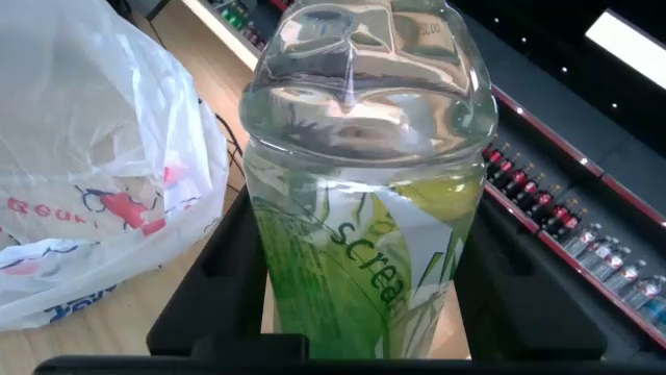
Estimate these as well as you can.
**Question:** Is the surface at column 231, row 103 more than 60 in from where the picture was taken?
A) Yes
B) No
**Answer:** B) No

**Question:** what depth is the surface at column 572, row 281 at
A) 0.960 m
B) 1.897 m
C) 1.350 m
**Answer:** B) 1.897 m

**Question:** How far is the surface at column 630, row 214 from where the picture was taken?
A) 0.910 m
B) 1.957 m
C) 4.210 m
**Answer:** B) 1.957 m

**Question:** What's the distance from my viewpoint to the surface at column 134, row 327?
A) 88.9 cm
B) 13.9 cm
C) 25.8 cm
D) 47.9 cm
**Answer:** C) 25.8 cm

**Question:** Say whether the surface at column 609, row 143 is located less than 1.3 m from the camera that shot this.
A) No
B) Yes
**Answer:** A) No

